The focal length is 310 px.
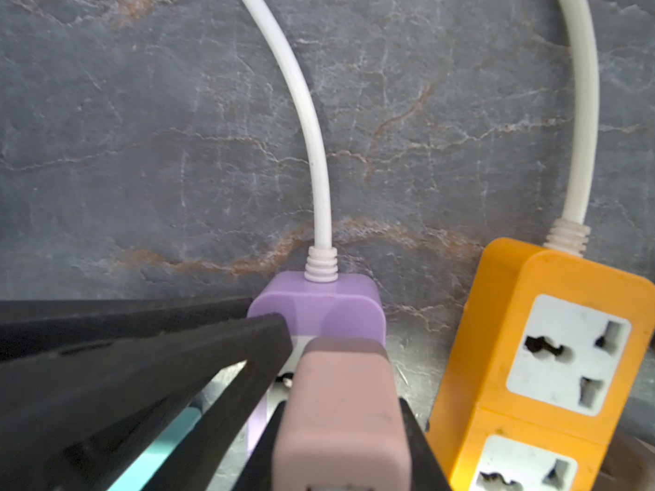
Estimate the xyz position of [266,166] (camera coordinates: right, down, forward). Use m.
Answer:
(-0.026, -0.032, 0.135)

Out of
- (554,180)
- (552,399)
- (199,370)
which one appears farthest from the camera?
(554,180)

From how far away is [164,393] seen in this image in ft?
0.26

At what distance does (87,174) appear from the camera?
0.462 ft

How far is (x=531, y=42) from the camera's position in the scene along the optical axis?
0.12 meters

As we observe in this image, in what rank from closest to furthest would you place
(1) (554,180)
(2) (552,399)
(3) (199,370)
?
1. (3) (199,370)
2. (2) (552,399)
3. (1) (554,180)

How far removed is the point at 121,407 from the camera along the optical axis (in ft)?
0.23

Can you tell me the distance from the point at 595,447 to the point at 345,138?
0.14 meters

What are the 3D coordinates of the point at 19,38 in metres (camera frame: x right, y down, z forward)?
(-0.131, -0.083, 0.136)

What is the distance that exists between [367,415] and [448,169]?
0.10 metres

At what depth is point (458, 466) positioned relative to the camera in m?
0.11

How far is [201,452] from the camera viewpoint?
0.09 meters

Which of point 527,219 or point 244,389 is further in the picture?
point 527,219

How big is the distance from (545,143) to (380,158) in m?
0.07

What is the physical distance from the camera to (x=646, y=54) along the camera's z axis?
119 mm

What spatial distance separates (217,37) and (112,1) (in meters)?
0.05

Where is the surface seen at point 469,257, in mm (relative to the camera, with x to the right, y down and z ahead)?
(61, 5, 134)

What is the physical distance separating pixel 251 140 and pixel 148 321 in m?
0.08

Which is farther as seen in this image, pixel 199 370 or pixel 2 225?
pixel 2 225

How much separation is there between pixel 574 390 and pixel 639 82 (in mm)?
117

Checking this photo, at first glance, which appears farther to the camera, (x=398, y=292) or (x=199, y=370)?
(x=398, y=292)

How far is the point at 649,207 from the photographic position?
0.414ft

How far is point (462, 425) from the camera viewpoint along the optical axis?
0.11 metres
